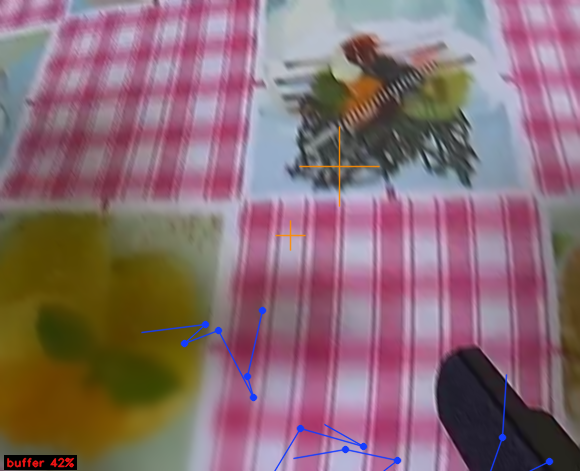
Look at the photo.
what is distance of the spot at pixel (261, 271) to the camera approx. 21.2 centimeters
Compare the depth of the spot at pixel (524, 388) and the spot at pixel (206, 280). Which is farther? the spot at pixel (206, 280)
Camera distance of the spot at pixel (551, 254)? approx. 19.8 centimeters
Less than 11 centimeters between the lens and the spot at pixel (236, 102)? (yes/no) no
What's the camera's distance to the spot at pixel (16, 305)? approx. 21.7 centimeters
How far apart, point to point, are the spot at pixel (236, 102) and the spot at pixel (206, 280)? approx. 8.7 centimeters
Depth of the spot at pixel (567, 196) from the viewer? approx. 20.5 centimeters
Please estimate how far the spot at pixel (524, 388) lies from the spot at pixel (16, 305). approx. 20.8 centimeters
